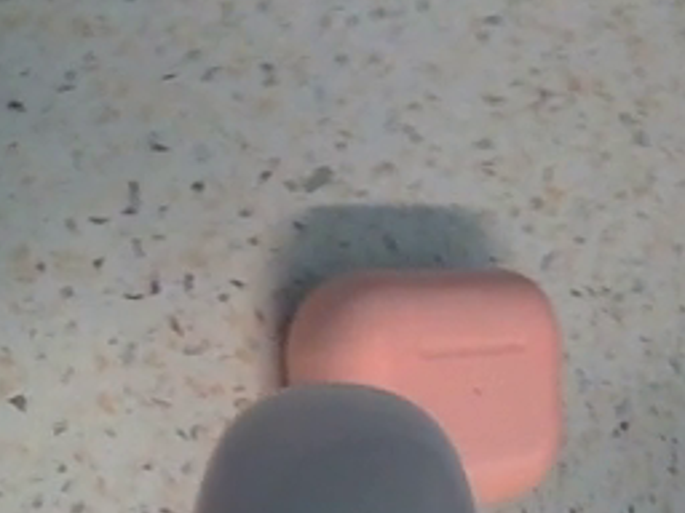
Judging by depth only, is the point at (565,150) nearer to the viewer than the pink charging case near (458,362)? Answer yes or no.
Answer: no
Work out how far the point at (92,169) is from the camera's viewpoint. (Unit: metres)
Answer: approximately 0.164 meters
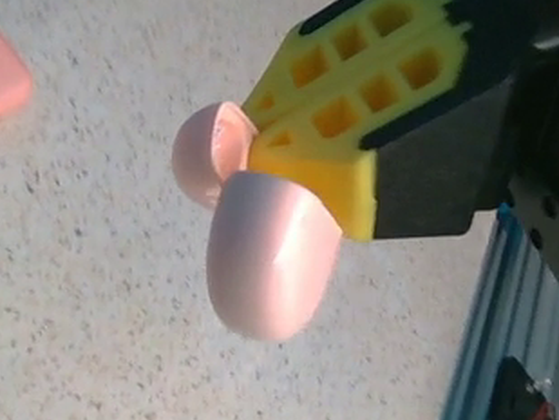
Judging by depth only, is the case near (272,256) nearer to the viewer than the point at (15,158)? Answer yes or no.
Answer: yes
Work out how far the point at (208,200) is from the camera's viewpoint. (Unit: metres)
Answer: approximately 0.166 meters
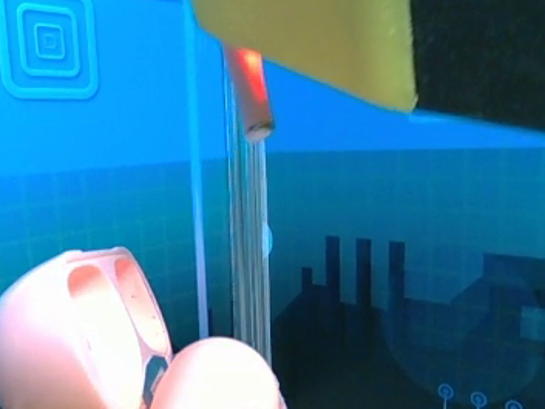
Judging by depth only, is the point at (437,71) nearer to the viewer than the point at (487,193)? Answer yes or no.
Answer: yes
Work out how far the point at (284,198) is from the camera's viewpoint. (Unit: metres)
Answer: approximately 0.810 meters
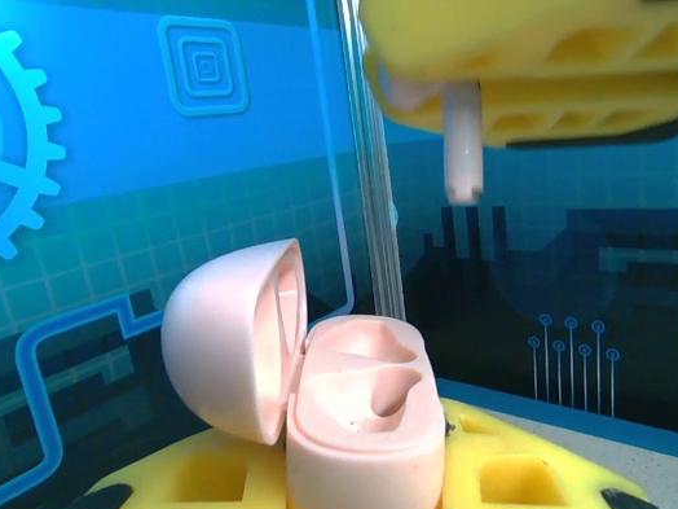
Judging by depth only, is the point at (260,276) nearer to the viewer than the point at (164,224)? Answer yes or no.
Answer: yes
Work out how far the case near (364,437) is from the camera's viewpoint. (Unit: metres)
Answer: approximately 0.065 meters
